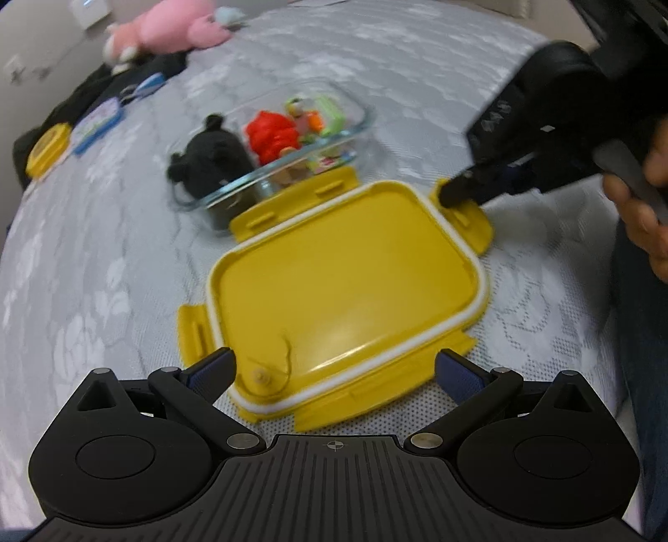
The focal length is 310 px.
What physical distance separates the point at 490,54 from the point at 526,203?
39.6 cm

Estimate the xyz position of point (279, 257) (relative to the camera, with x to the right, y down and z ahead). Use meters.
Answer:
(-0.043, -0.014, 0.242)

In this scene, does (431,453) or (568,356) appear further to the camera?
(568,356)

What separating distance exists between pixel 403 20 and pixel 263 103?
49.5cm

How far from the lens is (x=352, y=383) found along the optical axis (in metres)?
0.180

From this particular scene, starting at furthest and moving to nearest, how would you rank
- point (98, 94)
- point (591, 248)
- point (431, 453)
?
point (98, 94) > point (591, 248) > point (431, 453)

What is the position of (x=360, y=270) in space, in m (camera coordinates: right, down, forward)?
(0.018, -0.003, 0.223)

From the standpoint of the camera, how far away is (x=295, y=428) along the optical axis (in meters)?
0.168

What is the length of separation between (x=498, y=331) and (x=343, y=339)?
10.4 cm

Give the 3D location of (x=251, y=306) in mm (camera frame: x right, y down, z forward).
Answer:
(-60, 23, 223)

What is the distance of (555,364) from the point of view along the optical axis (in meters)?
0.165

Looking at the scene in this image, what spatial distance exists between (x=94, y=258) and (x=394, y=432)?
36.6 cm

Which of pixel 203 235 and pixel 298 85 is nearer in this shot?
pixel 203 235

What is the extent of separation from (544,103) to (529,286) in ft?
0.466

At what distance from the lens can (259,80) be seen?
45.2 centimetres

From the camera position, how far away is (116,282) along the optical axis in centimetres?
26.6

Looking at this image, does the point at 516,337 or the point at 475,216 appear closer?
the point at 516,337

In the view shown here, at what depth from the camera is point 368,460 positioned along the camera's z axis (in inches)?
2.20

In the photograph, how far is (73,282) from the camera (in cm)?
28.1

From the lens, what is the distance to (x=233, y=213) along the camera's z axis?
0.848ft

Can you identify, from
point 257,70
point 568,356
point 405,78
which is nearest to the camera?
point 568,356

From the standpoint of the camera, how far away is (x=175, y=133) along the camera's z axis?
0.407 m

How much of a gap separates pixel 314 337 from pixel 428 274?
8.8 centimetres
